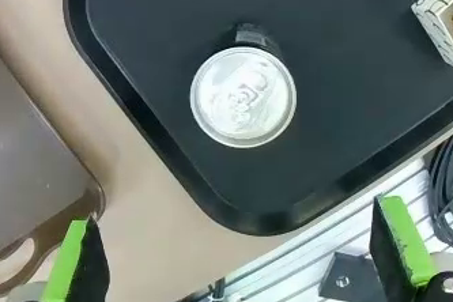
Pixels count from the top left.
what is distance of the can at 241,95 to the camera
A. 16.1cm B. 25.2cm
B. 25.2cm
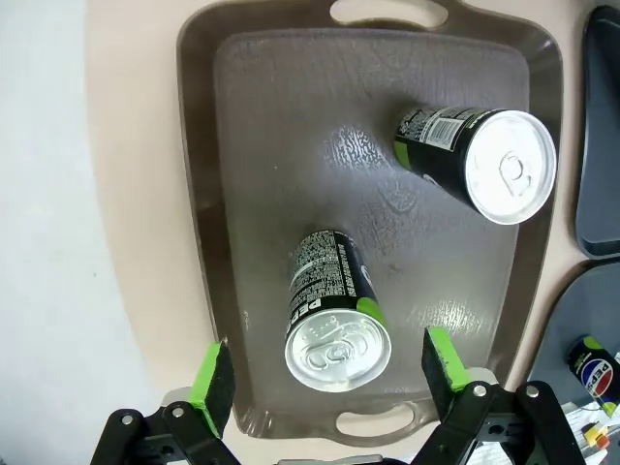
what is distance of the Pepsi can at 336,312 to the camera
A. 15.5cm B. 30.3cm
A. 15.5cm
